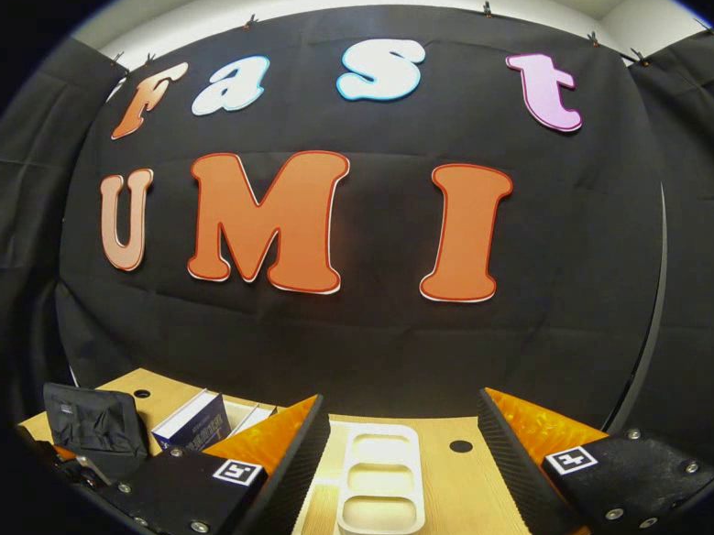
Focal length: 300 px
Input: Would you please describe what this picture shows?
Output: A two-fingered gripper is held over a table with a pale compartment tray, a box and a black bag-like item, in front of a black cloth backdrop with large colourful letters on it.
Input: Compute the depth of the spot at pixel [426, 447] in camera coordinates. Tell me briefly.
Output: 0.538 metres.
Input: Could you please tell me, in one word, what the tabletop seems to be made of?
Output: Wood
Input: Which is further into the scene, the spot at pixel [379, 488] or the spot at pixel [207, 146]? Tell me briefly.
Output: That's the spot at pixel [207, 146].
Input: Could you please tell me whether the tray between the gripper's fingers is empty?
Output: Yes, the tray is empty.
